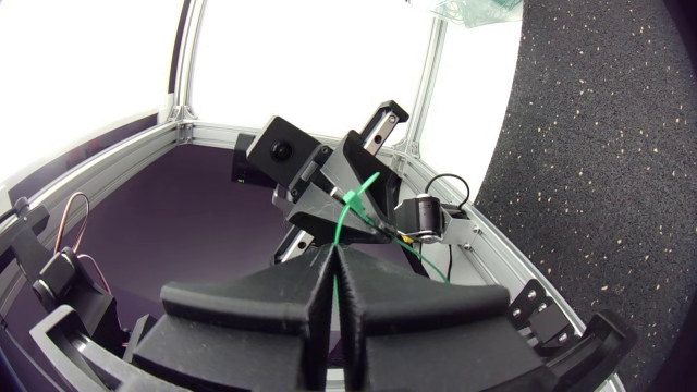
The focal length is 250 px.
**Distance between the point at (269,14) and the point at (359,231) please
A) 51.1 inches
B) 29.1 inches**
B

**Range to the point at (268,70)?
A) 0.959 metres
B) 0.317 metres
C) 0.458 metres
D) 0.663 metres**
D

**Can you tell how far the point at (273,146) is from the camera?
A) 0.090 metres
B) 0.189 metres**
B

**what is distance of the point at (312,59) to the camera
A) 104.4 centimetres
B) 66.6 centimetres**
B

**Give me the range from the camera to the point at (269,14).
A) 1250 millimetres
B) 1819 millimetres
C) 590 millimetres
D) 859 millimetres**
C

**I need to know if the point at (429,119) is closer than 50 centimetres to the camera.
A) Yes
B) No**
B

